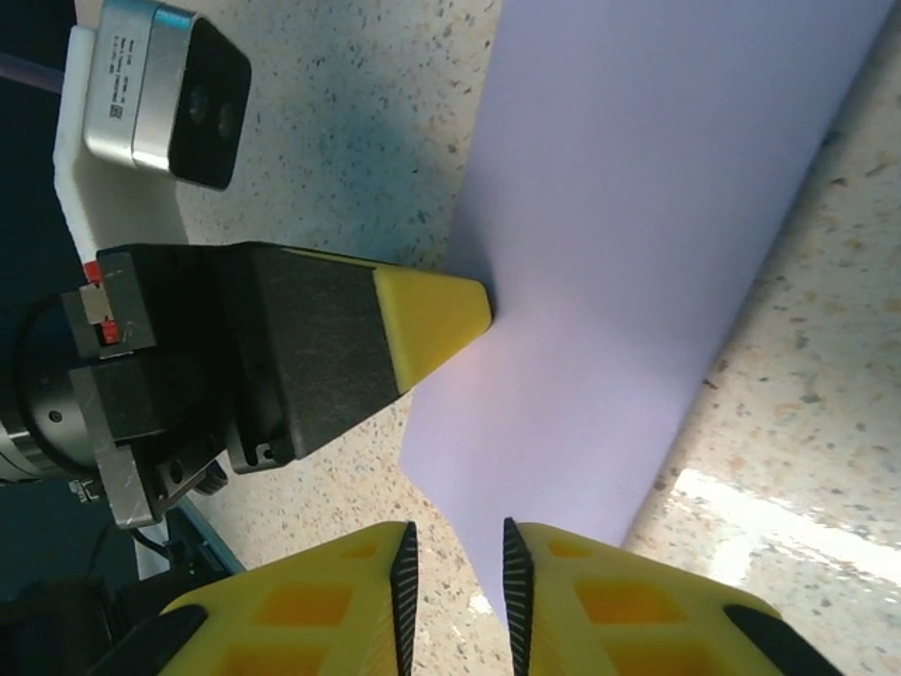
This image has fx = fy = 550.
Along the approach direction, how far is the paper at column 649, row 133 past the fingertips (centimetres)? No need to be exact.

7

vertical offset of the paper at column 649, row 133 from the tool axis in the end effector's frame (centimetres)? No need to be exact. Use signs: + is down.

-6

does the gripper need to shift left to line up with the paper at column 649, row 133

nope

